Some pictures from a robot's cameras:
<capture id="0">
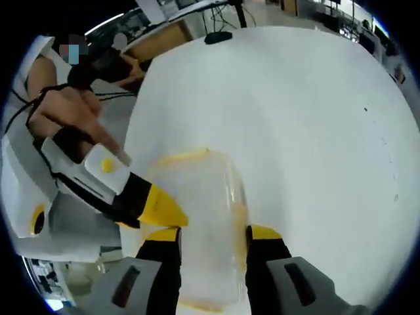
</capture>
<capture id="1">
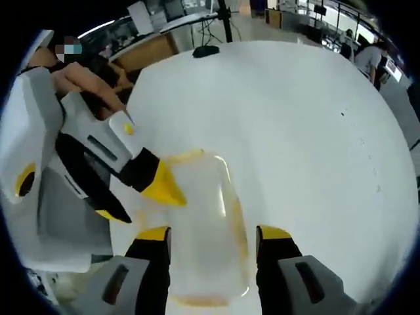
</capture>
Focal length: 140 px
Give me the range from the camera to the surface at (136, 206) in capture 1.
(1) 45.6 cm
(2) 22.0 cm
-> 2
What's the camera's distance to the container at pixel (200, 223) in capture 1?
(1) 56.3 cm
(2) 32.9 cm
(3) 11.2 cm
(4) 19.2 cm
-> 4
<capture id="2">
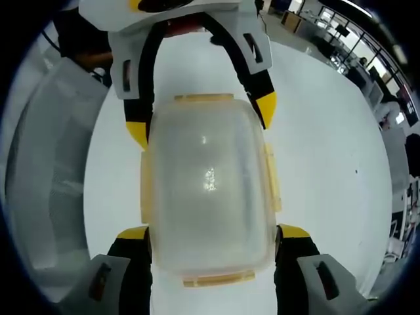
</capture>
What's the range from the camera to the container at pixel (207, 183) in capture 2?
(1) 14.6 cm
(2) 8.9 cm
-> 1
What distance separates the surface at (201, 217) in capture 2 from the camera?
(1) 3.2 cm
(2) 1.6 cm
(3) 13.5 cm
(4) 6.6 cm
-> 3
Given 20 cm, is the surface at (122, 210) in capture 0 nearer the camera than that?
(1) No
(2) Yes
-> 2
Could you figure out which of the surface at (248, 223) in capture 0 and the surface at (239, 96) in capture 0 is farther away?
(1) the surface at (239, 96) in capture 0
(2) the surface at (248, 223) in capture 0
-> 1
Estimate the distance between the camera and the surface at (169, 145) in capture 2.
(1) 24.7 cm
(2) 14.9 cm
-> 2
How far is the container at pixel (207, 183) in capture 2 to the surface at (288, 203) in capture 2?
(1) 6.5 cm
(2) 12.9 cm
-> 2
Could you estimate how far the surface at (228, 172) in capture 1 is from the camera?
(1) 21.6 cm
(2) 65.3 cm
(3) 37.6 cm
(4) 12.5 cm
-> 1
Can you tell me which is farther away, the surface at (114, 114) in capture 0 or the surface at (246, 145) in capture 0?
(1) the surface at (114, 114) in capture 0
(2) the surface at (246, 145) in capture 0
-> 1
